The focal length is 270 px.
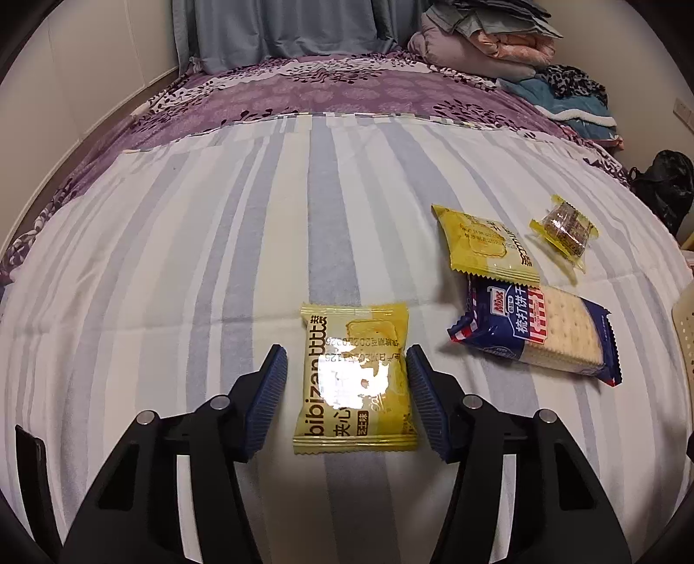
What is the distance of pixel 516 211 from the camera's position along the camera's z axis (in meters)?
0.186

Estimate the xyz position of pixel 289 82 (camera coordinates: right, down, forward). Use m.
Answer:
(-0.167, -0.611, 0.626)

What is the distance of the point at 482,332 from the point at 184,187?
0.281 metres

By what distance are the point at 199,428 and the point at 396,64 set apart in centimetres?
121.2

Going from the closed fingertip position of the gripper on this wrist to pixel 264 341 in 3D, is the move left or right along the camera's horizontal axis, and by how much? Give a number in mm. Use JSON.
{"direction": "left", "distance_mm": 40}

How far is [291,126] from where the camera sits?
414 mm

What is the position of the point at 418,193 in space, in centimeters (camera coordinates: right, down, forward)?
(5.9, -7.2, 19.6)

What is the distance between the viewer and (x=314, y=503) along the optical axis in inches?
3.42

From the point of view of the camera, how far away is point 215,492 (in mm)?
41

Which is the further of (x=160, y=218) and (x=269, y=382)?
(x=160, y=218)

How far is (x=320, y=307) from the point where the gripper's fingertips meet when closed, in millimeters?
26

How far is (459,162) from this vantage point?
232 millimetres

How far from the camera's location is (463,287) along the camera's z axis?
14.5 centimetres

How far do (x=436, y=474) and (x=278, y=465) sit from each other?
0.232 ft

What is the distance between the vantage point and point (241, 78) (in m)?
0.708

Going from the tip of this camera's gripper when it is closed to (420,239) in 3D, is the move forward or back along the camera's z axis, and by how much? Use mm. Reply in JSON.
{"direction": "forward", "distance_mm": 36}

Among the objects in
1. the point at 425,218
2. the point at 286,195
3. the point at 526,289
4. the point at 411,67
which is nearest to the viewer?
the point at 526,289

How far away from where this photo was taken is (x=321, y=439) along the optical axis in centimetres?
10.1

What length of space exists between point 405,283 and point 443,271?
0.026 meters

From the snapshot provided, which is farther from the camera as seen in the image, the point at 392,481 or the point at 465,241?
the point at 465,241

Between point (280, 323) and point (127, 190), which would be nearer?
point (280, 323)

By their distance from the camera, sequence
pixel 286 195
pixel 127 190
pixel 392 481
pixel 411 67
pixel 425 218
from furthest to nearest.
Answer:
pixel 411 67, pixel 127 190, pixel 286 195, pixel 425 218, pixel 392 481

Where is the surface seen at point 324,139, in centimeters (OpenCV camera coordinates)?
(-2.3, -16.4, 27.1)

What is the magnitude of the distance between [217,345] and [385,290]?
96mm

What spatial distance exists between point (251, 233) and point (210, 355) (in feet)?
0.292

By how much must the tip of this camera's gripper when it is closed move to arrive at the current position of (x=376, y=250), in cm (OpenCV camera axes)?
(2.0, -5.6, 3.2)

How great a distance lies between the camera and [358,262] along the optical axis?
0.516 feet
